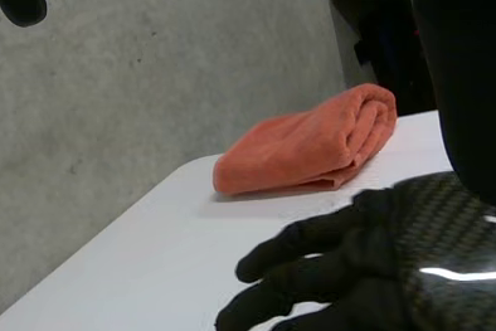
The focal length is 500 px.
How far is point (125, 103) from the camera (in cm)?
85.4
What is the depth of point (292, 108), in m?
1.339
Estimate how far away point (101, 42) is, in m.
0.835
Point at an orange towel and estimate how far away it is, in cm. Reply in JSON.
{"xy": [316, 149], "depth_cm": 56.0}
